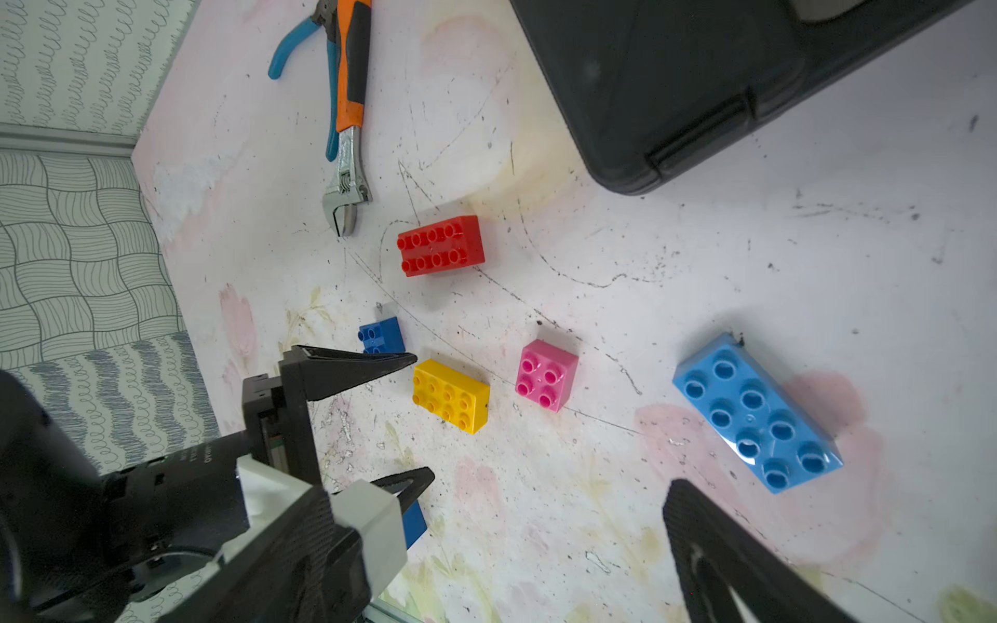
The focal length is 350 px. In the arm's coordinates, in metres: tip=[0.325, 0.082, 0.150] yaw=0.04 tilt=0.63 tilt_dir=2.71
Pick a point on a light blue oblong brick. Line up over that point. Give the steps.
Light blue oblong brick: at (755, 412)
Going straight down, the gripper lands at: (623, 356)
Offset right in the picture: about 0.064 m
Offset up in the picture: about -0.008 m
Picture right, in the arm's axes = (cos(yaw), sin(yaw)) = (cos(0.04), sin(0.04)) = (0.999, 0.040)
Picture up, in the arm's axes = (-sin(yaw), cos(yaw)) = (-0.040, 0.999)
Move = offset right * picture right + offset up * picture up = 0.064 * (0.999, 0.040) + (-0.008) * (-0.040, 0.999) = (0.064, -0.005) m
Target = tip + move = (0.325, 0.082) + (0.064, -0.005) = (0.389, 0.077) m
Length of the move = sqrt(0.064^2 + (-0.005)^2) = 0.064 m
Lined up before the move (within 0.02 m)? 0.064 >= 0.02, so no
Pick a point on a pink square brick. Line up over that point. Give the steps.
Pink square brick: at (546, 375)
Going straight down, the gripper lands at: (623, 356)
Offset right in the picture: about -0.041 m
Offset up in the picture: about -0.012 m
Picture right, in the arm's axes = (cos(yaw), sin(yaw)) = (cos(0.04), sin(0.04)) = (0.999, 0.040)
Picture up, in the arm's axes = (-sin(yaw), cos(yaw)) = (-0.040, 0.999)
Move = offset right * picture right + offset up * picture up = -0.041 * (0.999, 0.040) + (-0.012) * (-0.040, 0.999) = (-0.040, -0.014) m
Target = tip + move = (0.325, 0.082) + (-0.040, -0.014) = (0.285, 0.068) m
Length of the move = sqrt((-0.040)^2 + (-0.014)^2) = 0.042 m
Lined up before the move (within 0.02 m)? 0.042 >= 0.02, so no
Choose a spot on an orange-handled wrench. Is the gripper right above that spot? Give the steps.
Orange-handled wrench: at (353, 64)
Going straight down, the gripper lands at: (623, 356)
Offset right in the picture: about -0.207 m
Offset up in the picture: about 0.184 m
Picture right, in the arm's axes = (cos(yaw), sin(yaw)) = (cos(0.04), sin(0.04)) = (0.999, 0.040)
Picture up, in the arm's axes = (-sin(yaw), cos(yaw)) = (-0.040, 0.999)
Move = offset right * picture right + offset up * picture up = -0.207 * (0.999, 0.040) + 0.184 * (-0.040, 0.999) = (-0.214, 0.176) m
Target = tip + move = (0.325, 0.082) + (-0.214, 0.176) = (0.111, 0.258) m
Length of the move = sqrt((-0.214)^2 + 0.176^2) = 0.277 m
Lined up (within 0.02 m)? 0.277 >= 0.02, so no
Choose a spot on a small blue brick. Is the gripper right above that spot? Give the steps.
Small blue brick: at (381, 336)
Going straight down, the gripper lands at: (623, 356)
Offset right in the picture: about -0.199 m
Offset up in the picture: about -0.016 m (measured parallel to the ground, though from here the point appears above the landing spot)
Picture right, in the arm's axes = (cos(yaw), sin(yaw)) = (cos(0.04), sin(0.04)) = (0.999, 0.040)
Picture up, in the arm's axes = (-sin(yaw), cos(yaw)) = (-0.040, 0.999)
Move = offset right * picture right + offset up * picture up = -0.199 * (0.999, 0.040) + (-0.016) * (-0.040, 0.999) = (-0.198, -0.024) m
Target = tip + move = (0.325, 0.082) + (-0.198, -0.024) = (0.127, 0.058) m
Length of the move = sqrt((-0.198)^2 + (-0.024)^2) = 0.199 m
Lined up (within 0.02 m)? 0.199 >= 0.02, so no
